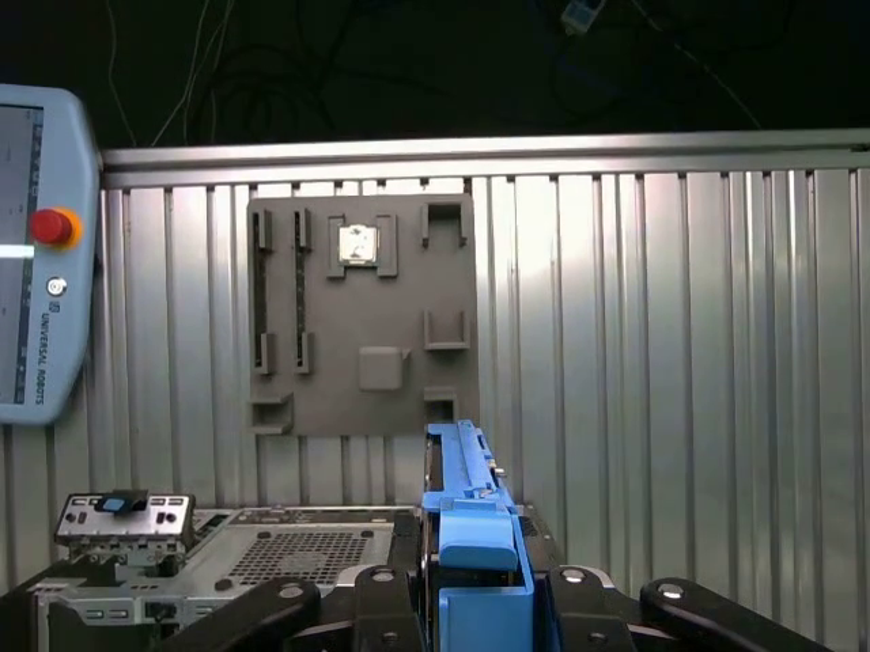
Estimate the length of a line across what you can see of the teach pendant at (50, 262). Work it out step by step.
Actual size ≈ 29.0 cm
Edge pixels: (50, 88), (50, 423)
Apparent size = 423 - 88 = 335 px
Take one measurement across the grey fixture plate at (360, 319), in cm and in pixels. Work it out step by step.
Actual size ≈ 21.6 cm
Edge pixels: (360, 196), (365, 435)
Apparent size = sqrt((365 - 360)^2 + (435 - 196)^2) = 239 px
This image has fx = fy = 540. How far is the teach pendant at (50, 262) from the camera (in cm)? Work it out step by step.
Distance = focal length * actual size / apparent size = 540 * 29.0 / 335 = 46.7 cm
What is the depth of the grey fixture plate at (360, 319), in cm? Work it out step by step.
Distance = focal length * actual size / apparent size = 540 * 21.6 / 239 = 48.8 cm
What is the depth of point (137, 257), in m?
0.493
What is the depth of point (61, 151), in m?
0.458
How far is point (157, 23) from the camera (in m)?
1.324
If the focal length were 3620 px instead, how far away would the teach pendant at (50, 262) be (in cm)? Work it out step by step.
Distance = focal length * actual size / apparent size = 3620 * 29.0 / 335 = 313.4 cm
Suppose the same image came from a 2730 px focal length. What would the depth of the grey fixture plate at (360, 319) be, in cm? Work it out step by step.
Distance = focal length * actual size / apparent size = 2730 * 21.6 / 239 = 246.7 cm
